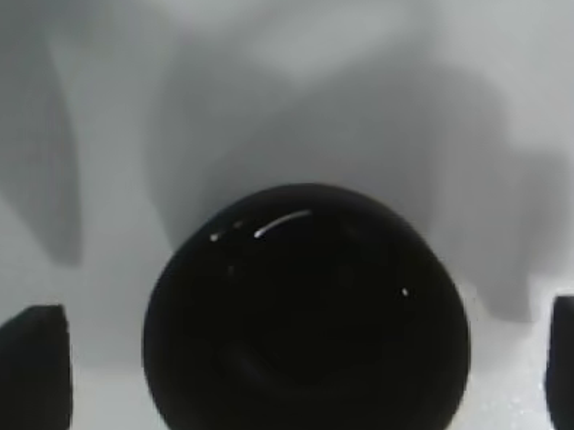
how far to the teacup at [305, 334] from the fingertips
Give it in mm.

37mm

